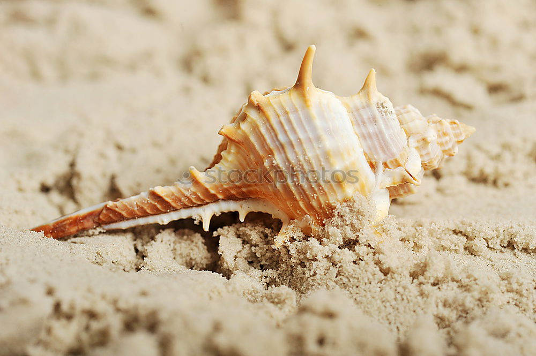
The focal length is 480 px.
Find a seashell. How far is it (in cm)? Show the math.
Pixel: (293, 161)
Endpoints: (36, 228), (473, 129)
Span in the image = √((473 − 36)² + (228 − 129)²) = 448 px
Physical span ≈ 9.2 cm
Depth = focal length × physical span ÷ span in the image = 480 × 9.2 ÷ 448 = 9.9 cm
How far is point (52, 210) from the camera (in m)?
0.122
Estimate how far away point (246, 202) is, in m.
0.104
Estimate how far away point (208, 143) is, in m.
0.135
